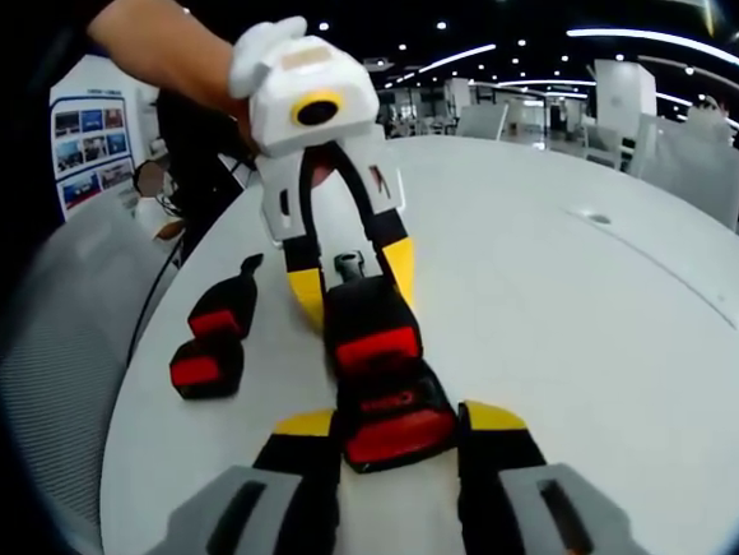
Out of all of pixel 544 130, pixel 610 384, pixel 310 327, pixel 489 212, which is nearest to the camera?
pixel 610 384

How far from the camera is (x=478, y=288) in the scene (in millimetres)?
196

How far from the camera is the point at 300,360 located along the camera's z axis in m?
0.167

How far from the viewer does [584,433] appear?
8.3 cm

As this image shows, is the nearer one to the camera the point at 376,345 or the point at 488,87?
the point at 376,345

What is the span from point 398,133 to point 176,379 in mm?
6389

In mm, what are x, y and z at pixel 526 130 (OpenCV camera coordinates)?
(3453, -3382, 4635)

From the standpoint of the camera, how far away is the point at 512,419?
0.078m

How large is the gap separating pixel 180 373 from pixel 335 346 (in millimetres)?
109

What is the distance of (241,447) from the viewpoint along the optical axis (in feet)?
0.379

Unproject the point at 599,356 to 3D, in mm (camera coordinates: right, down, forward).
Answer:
(142, 48, 116)

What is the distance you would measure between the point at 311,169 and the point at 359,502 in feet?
0.615

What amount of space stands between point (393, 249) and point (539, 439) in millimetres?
142

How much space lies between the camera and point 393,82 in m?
5.148

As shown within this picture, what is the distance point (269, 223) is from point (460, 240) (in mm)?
190

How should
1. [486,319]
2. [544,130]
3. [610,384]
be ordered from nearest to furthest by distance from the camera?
[610,384], [486,319], [544,130]

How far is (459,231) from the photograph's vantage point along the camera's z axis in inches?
11.20

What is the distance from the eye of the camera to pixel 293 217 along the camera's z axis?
6.39 inches

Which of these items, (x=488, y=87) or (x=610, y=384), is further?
(x=488, y=87)

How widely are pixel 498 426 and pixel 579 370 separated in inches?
3.41

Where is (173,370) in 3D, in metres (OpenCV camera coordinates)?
(-0.129, 0.058, 0.133)

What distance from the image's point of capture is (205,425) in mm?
128

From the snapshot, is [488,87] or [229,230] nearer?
[229,230]
